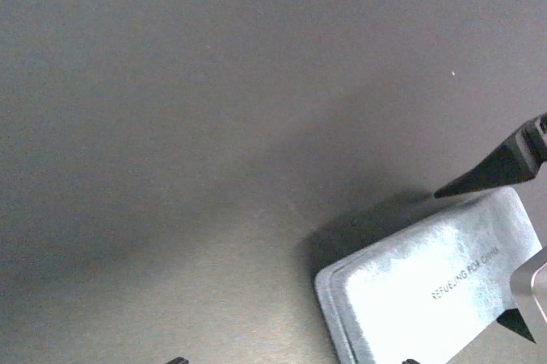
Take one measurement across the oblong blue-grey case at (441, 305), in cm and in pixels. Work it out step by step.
Physical span ≈ 7.0 cm
Endpoints: (405, 229), (461, 348)
Span in pixels = sqrt((461 - 405)^2 + (348 - 229)^2) = 132 px
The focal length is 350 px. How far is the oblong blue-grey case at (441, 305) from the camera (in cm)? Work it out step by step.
Distance from the camera = focal length * physical span / span in pixels = 350 * 7.0 / 132 = 18.6 cm
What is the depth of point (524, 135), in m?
0.169
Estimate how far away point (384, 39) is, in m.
0.267
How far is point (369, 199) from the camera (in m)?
0.229
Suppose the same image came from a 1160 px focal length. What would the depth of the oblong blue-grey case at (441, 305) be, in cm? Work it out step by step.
Distance from the camera = focal length * physical span / span in pixels = 1160 * 7.0 / 132 = 61.5 cm
